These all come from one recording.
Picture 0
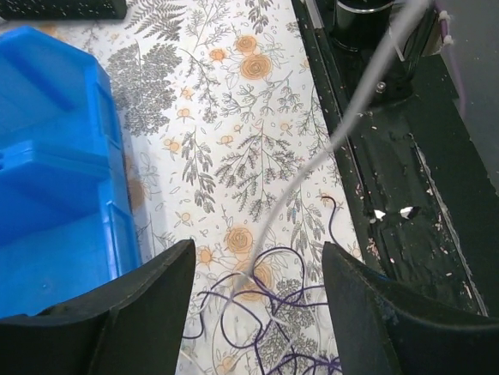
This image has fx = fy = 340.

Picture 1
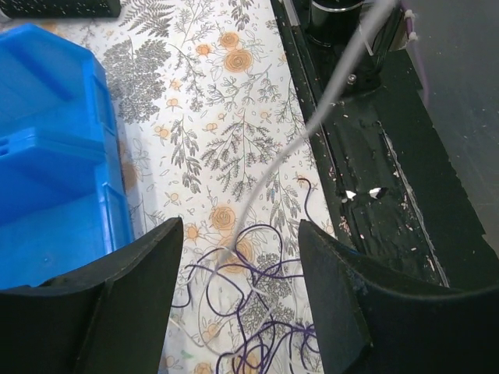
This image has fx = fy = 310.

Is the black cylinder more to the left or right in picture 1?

right

